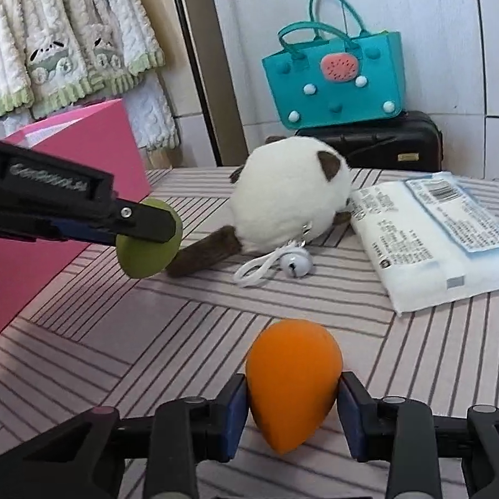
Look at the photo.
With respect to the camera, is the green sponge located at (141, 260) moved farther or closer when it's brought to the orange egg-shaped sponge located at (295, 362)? closer
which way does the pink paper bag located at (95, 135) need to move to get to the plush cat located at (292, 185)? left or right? right
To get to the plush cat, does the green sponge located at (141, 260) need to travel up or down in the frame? up
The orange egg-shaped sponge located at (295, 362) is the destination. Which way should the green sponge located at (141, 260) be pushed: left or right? right
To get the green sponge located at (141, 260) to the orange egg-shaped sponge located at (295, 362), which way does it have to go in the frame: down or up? down
